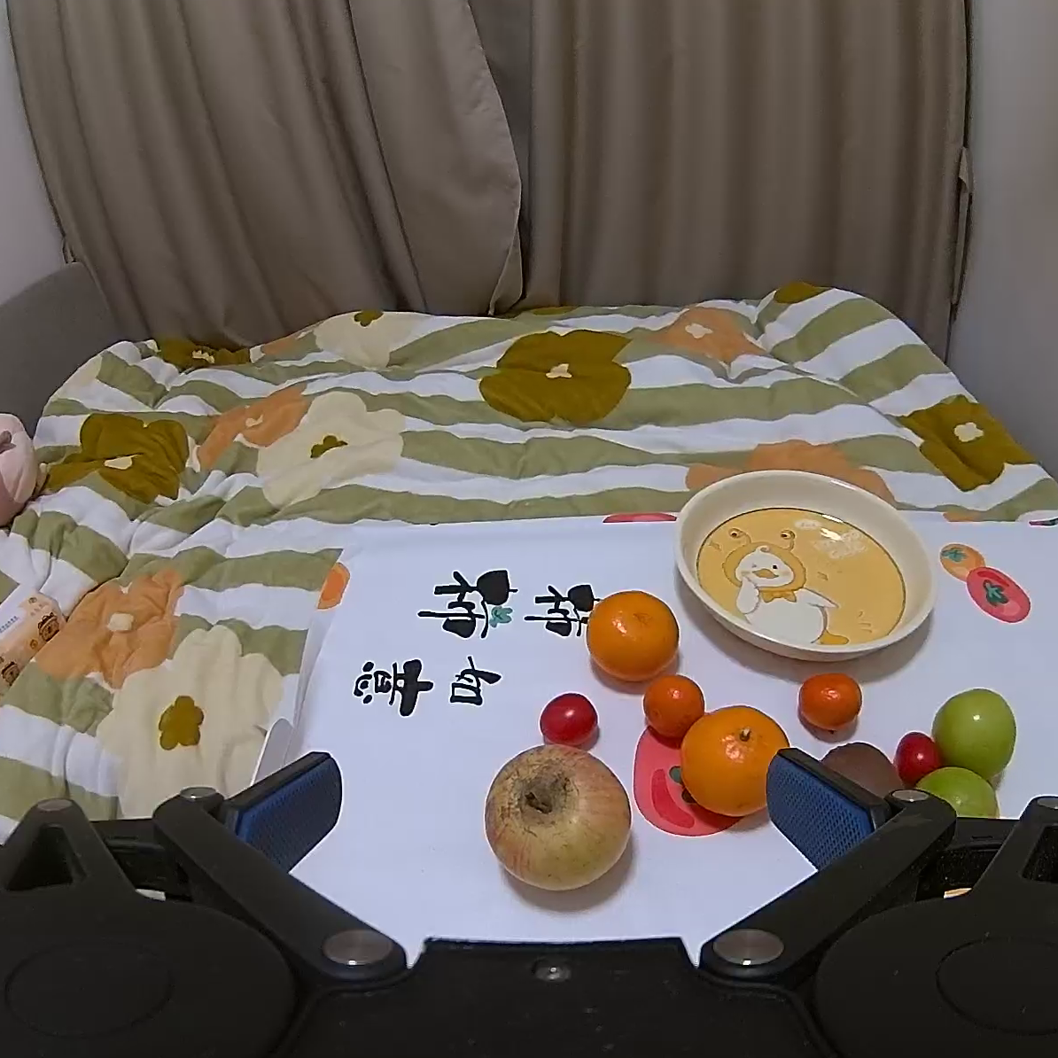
Which of the tissue pack or the apple could the wrist camera touch with a longer straight move? -> the tissue pack
Copying the photo's arrangement of the tissue pack and the apple onto a shelf, which side would the apple occupy, right or left? -> right
If the picture loses rows of pixels from its top, does the tissue pack outlast the apple? -> no
Which way do you tap the apple, right or left in this view, to open the gap between it and the tissue pack? -> right
Switching sharp focus from the apple to the tissue pack, should the focus distance move nearer or farther? -> farther
